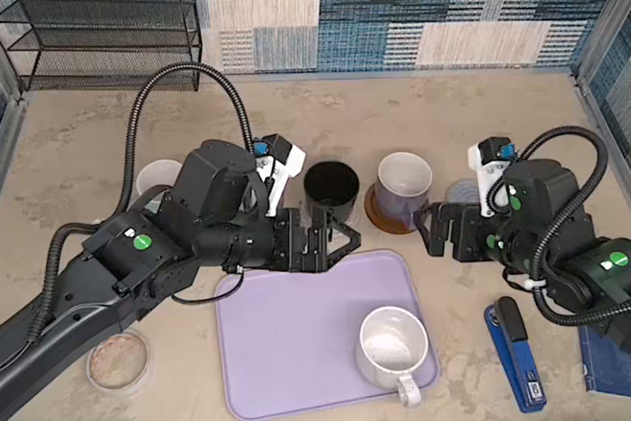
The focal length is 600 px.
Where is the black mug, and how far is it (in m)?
(325, 177), 0.942 m
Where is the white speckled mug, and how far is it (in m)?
(393, 340), 0.866 m
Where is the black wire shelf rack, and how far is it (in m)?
(77, 1), 1.114 m
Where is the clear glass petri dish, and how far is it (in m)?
(120, 367), 0.864 m
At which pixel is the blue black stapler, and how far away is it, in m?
(509, 334), 0.848 m
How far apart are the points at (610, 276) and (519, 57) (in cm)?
79.5
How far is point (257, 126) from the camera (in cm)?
114.9
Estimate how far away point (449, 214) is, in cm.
70.7
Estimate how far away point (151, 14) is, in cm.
114.9
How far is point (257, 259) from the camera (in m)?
0.614
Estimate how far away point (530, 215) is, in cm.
60.1
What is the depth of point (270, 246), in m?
0.617
